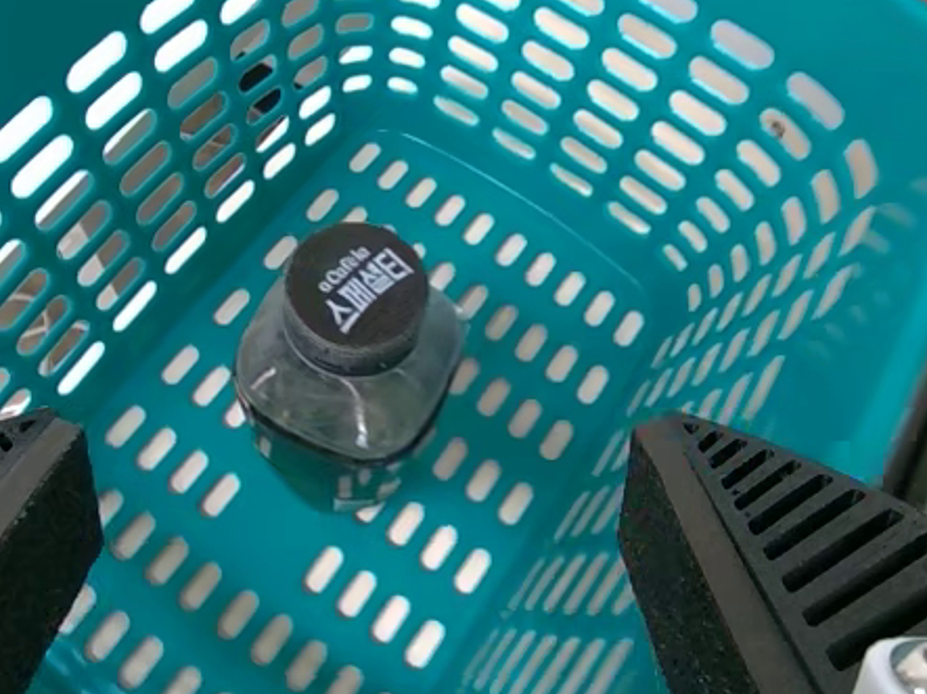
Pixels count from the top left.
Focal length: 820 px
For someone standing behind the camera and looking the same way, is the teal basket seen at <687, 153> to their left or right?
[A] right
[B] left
[A]
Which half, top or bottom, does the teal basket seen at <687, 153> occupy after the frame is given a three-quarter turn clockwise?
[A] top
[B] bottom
[A]
